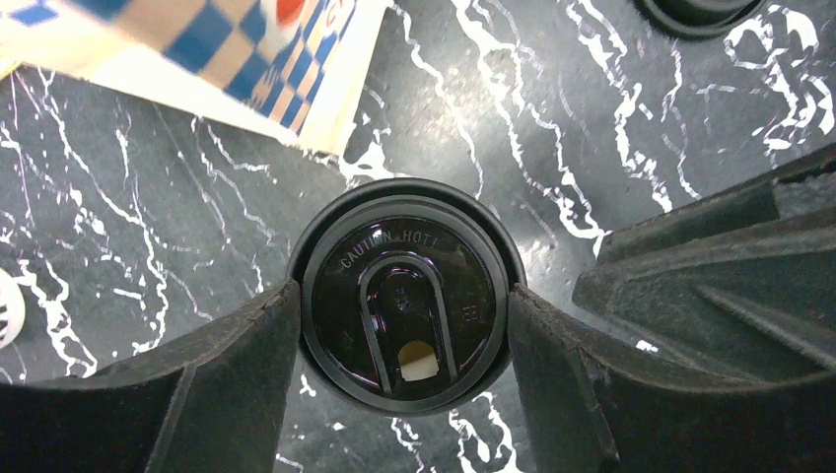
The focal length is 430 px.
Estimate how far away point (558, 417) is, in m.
0.10
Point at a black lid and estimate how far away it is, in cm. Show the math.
Location: (407, 266)
Edge pixels: (392, 179), (428, 412)
Size in pixels = sqrt((428 - 392)^2 + (412 - 179)^2) = 236 px
Real size ≈ 8.1 cm
Distance = focal length * real size / size in pixels = 430 * 8.1 / 236 = 14.8 cm
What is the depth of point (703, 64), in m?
0.26
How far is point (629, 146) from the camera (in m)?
0.27
